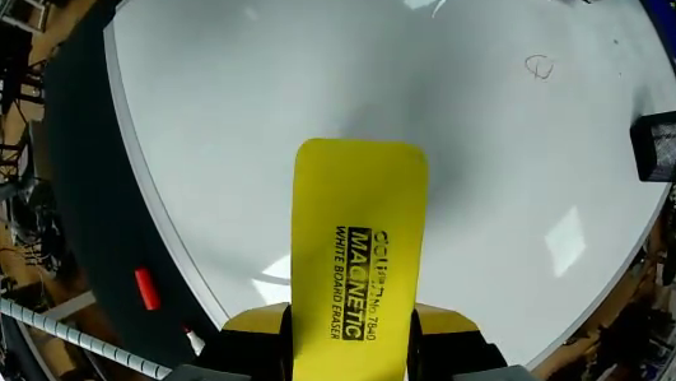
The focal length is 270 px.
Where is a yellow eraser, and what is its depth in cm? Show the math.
Location: (359, 190)
Opposite edges: (291, 264), (418, 271)
Size in the image = √((418 - 291)² + (271 - 264)²) = 127 px
True size ≈ 4.3 cm
Depth = focal length · true size / size in the image = 270 · 4.3 / 127 = 9.1 cm
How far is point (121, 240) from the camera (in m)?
0.18
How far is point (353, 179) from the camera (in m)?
0.09
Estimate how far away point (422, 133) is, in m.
0.18
